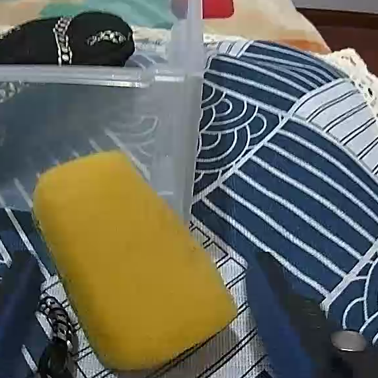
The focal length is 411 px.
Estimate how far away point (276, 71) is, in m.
0.218
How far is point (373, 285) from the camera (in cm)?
12.8
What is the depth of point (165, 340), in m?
0.099
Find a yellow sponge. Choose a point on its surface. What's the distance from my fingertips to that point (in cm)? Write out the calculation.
Where the fingertips would meet: pixel (144, 275), depth ≈ 12.9 cm
Yellow sponge: pixel (124, 251), depth ≈ 10.6 cm
Ahead = object depth - fingertip depth = 10.6 - 12.9 = -2.3 cm
Right of the fingertips ≈ -0.5 cm
Down from the fingertips ≈ -1.3 cm
Straight-line distance = √(ahead² + right² + down²) = √((-2.3)² + (-0.5)² + (-1.3)²) = 2.7 cm
